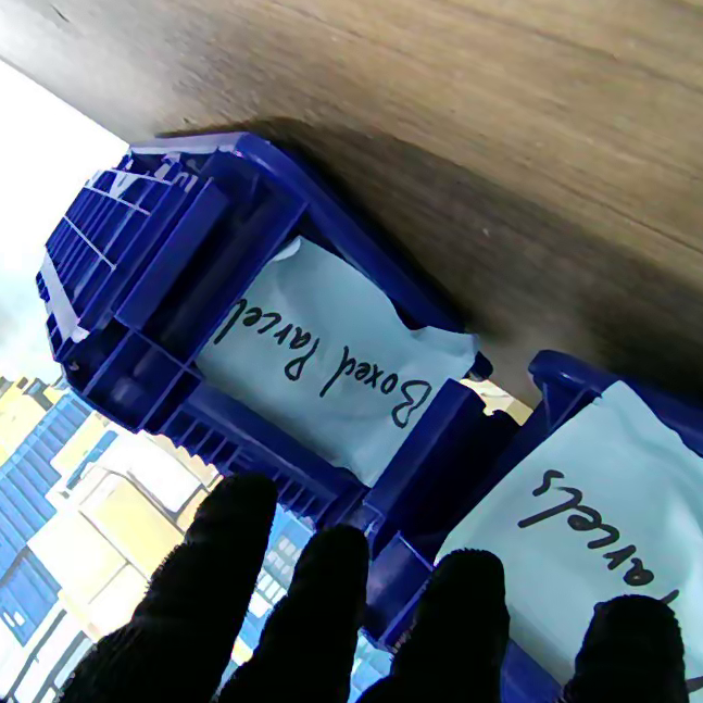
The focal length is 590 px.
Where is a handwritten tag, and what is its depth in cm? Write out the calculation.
Location: (316, 354)
Edge pixels: (287, 430), (380, 290)
Apparent span = √((380 - 287)² + (430 - 290)²) = 168 px
Real span ≈ 8.5 cm
Depth = focal length · real span / apparent span = 590 · 8.5 / 168 = 29.9 cm
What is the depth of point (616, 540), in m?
0.201
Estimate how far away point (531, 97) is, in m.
0.131
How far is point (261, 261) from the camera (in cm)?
25.4
